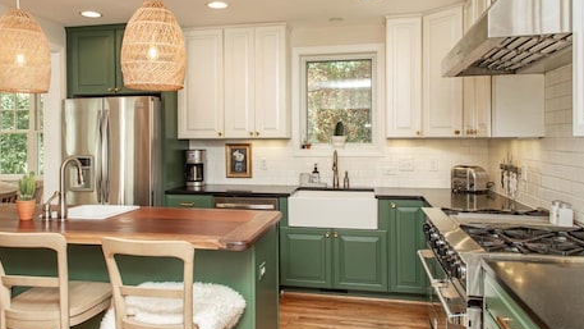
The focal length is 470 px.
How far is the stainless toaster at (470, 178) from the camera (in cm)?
374.4
